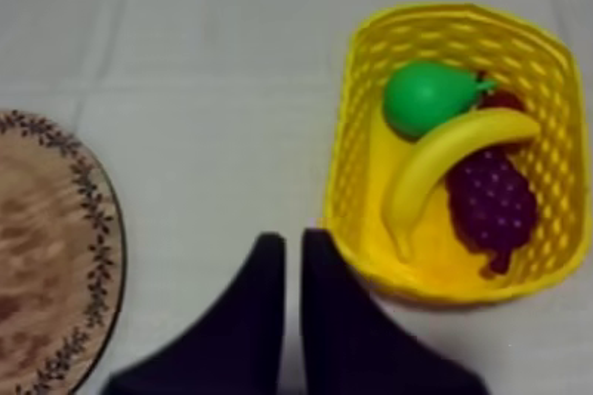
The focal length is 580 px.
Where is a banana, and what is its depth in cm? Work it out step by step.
Location: (444, 167)
Opposite edges: (384, 221), (509, 110)
Apparent span = sqrt((509 - 384)^2 + (221 - 110)^2) = 167 px
Physical span ≈ 12.8 cm
Distance = focal length * physical span / apparent span = 580 * 12.8 / 167 = 44.5 cm
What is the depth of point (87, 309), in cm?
41.9
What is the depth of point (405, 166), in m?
0.42
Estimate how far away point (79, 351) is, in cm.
40.2
